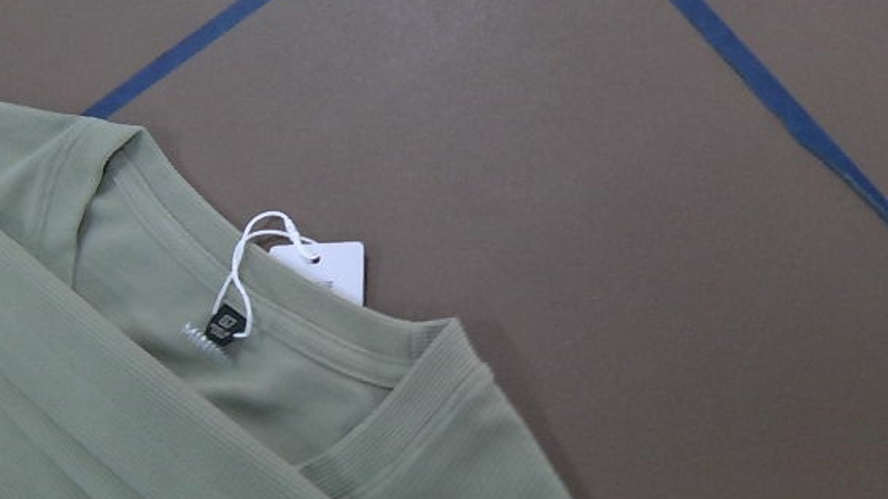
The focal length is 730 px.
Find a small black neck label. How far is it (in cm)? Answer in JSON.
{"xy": [229, 321], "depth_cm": 29.1}
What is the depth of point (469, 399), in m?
0.27
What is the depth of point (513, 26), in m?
0.30
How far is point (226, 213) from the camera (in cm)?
30.4
